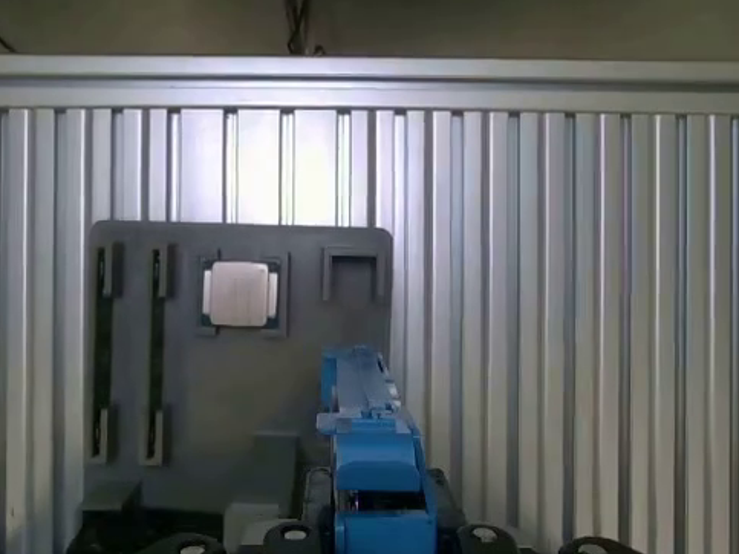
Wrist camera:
Q1. How far into the scene is the small square chip at (239, 293), counting from the camera?
[A] 66.8 cm
[B] 22.9 cm
[C] 39.1 cm
A1. C

Q2. Can you tell if the blue bracket at (366, 436) is closer to the camera than the grey tray at (207, 400)?
[A] Yes
[B] No
A2. A

Q3. what is distance of the table at (603, 338) to the camera
[A] 43.5 cm
[B] 159.6 cm
[C] 103.5 cm
[D] 67.1 cm
A3. A

Q4. How far apart, point to point, are the small square chip at (239, 293) and the blue bracket at (366, 436)?
[A] 13.0 cm
[B] 28.4 cm
A4. B

Q5. What's the range from the camera to the surface at (329, 496)?
[A] 8.1 cm
[B] 5.3 cm
[C] 18.6 cm
[D] 12.3 cm
A5. D

